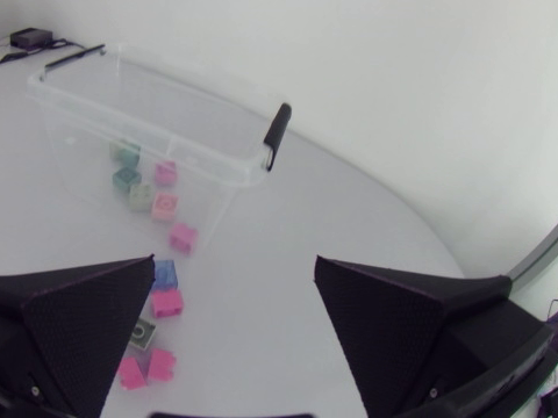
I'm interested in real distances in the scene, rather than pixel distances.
the spot at (70,38) distance from the spot at (438,55): 46.6 in
Euclidean distance the spot at (70,59) to the spot at (277,333): 16.8 in
range to the spot at (438,55): 16.6 in
distance camera to the spot at (78,42): 24.0 in
distance from camera to the spot at (70,59): 8.2 in
the spot at (277,333) depth (from camera): 11.6 in
the spot at (279,281) distance from lens: 13.7 in
